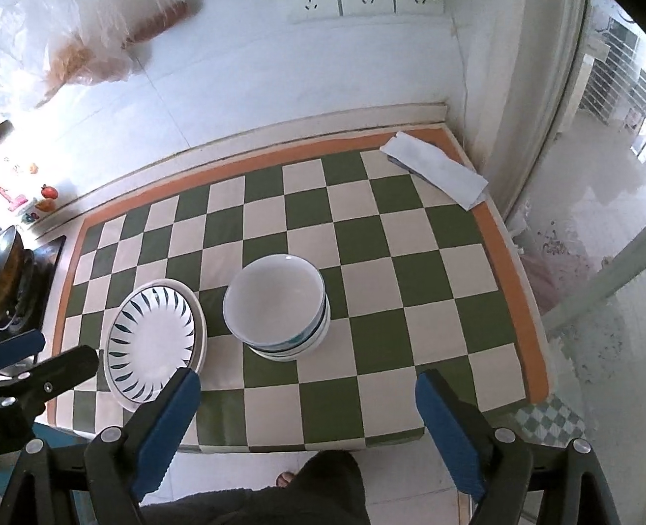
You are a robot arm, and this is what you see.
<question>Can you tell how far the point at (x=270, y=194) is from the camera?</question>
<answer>~52.0 cm.</answer>
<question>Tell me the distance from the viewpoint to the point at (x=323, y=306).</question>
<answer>~30.6 cm.</answer>
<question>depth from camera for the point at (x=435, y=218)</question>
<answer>~44.7 cm.</answer>
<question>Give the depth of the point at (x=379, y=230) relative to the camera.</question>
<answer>~45.1 cm.</answer>
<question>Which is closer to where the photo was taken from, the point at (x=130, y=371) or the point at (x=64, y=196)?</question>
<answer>The point at (x=130, y=371).</answer>
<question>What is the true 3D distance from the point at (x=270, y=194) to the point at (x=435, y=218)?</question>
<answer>~27.7 cm.</answer>
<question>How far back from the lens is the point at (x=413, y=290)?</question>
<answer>~39.7 cm.</answer>
